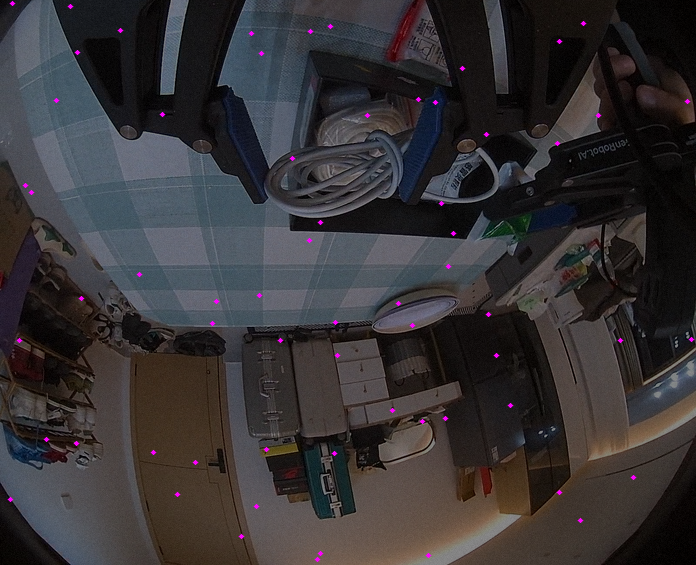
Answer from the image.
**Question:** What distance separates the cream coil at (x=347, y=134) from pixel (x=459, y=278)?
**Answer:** Somewhere around 43.0 cm.

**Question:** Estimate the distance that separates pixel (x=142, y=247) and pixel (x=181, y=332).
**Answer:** Just about 90.2 cm.

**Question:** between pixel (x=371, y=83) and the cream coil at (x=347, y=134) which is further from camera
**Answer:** It would be the cream coil at (x=347, y=134).

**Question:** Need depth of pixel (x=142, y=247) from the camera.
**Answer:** Its depth is about 28.0 cm.

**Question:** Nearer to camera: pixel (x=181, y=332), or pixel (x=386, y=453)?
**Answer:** Pixel (x=181, y=332) is in front.

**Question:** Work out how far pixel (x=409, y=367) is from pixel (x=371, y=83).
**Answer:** roughly 206.2 cm

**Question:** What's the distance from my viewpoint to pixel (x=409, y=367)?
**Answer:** Estimated at 189.5 cm.

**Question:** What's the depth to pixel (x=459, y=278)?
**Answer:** 50.2 cm.

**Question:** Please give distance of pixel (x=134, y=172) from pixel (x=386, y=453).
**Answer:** My estimate is 240.2 cm.

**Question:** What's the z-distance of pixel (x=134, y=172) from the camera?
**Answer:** About 19.4 cm from the camera.

